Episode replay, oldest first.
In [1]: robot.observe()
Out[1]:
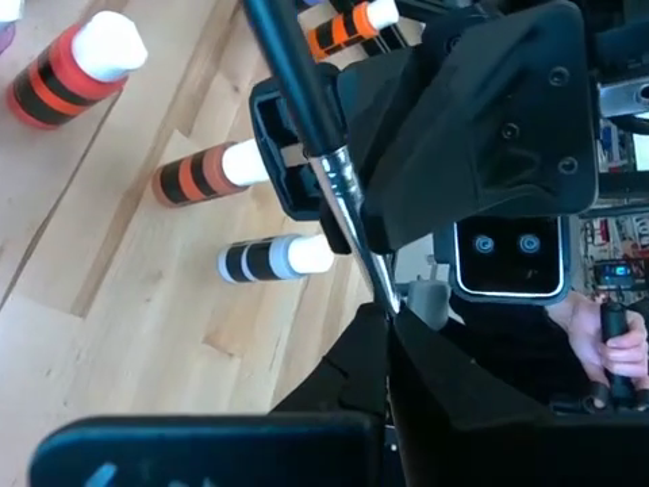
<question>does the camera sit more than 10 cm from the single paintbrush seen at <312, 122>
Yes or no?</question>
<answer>no</answer>
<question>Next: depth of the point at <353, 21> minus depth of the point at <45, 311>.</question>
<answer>~18.6 cm</answer>
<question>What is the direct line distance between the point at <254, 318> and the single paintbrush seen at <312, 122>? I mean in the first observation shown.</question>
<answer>~32.3 cm</answer>
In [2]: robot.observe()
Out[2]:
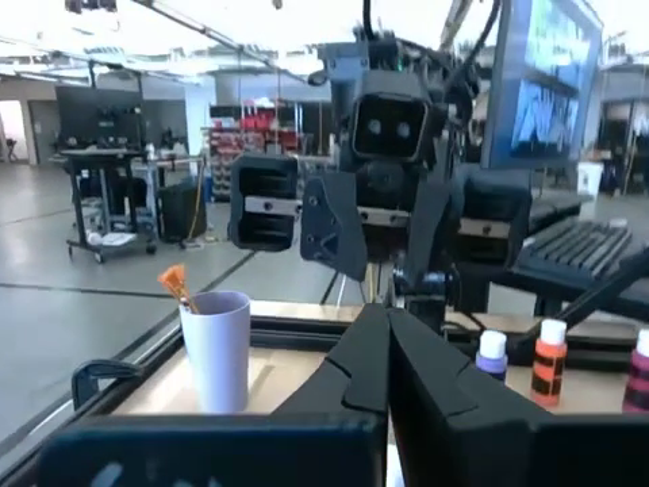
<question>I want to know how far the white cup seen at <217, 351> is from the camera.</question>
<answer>~46.9 cm</answer>
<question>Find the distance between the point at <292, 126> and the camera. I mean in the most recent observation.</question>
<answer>~487.3 cm</answer>
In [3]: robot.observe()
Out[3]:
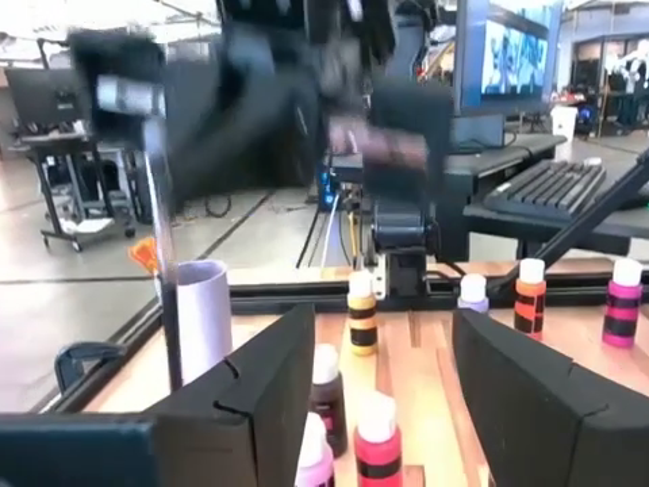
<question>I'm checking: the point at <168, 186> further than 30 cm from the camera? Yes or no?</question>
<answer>no</answer>
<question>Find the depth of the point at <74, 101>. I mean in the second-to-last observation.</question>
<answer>~359.9 cm</answer>
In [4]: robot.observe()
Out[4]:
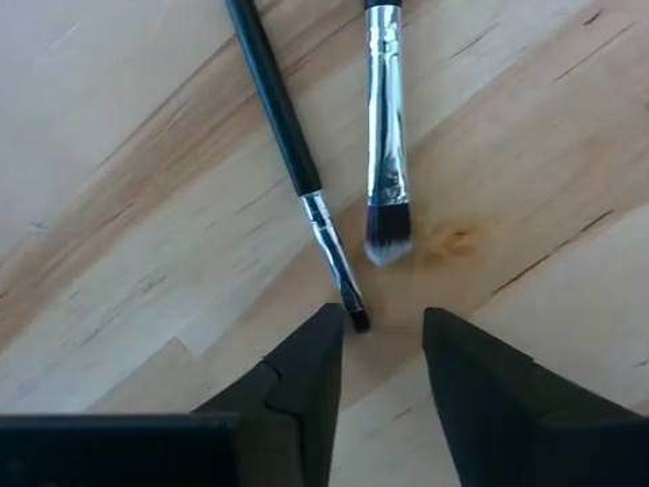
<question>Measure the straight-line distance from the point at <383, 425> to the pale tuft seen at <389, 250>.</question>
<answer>~4.7 cm</answer>
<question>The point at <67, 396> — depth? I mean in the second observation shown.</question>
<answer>~199.4 cm</answer>
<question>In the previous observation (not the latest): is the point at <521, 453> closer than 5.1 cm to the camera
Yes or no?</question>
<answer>no</answer>
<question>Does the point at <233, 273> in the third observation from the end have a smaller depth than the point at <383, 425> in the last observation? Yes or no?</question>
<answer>no</answer>
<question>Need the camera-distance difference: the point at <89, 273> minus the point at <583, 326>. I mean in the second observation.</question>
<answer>~285.9 cm</answer>
